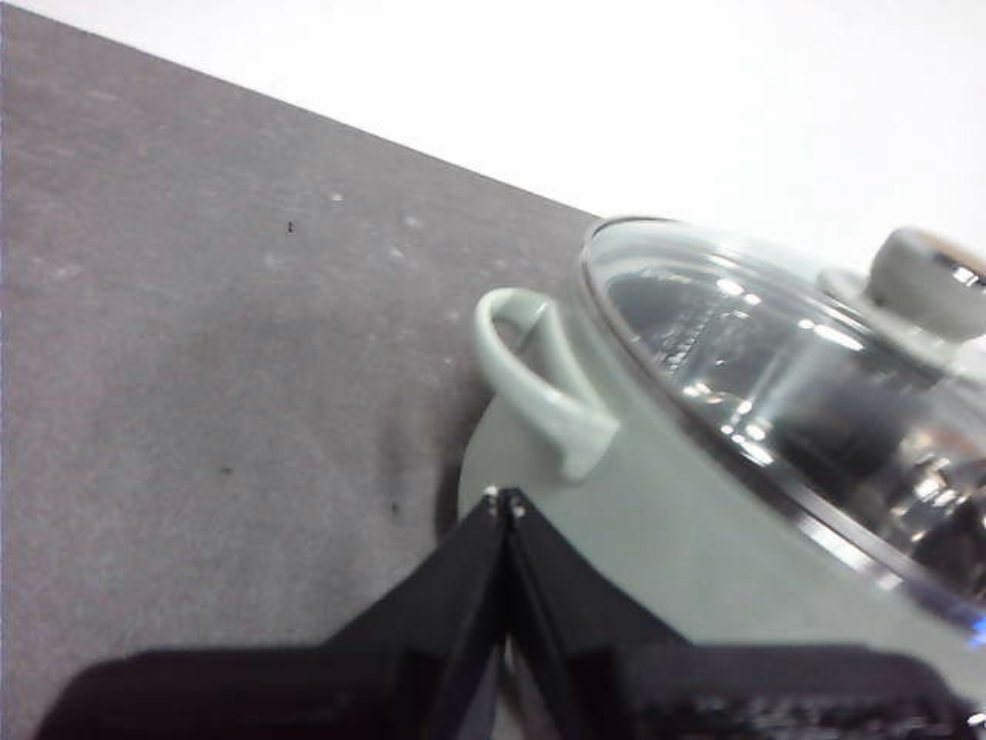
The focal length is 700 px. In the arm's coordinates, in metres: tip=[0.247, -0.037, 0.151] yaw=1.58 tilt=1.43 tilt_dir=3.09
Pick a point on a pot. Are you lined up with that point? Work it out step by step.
Pot: pixel (666, 435)
Going straight down, the gripper lands: below the picture
Gap right in the picture ≈ 0.051 m
Gap up in the picture ≈ 0.059 m
Picture right, in the arm's axes = (cos(yaw), sin(yaw)) = (cos(1.58), sin(1.58)) = (-0.009, 1.000)
Picture up, in the arm's axes = (-sin(yaw), cos(yaw)) = (-1.000, -0.009)
Move = gap right × picture right + gap up × picture up = 0.051 × (-0.009, 1.000) + 0.059 × (-1.000, -0.009) = (-0.059, 0.050) m
New position = tip + move = (0.247, -0.037) + (-0.059, 0.050) = (0.188, 0.013) m
Length of the move = √((-0.059)² + 0.050²) = 0.077 m
Lined up (within 0.02 m)? 0.077 ≥ 0.02, so no
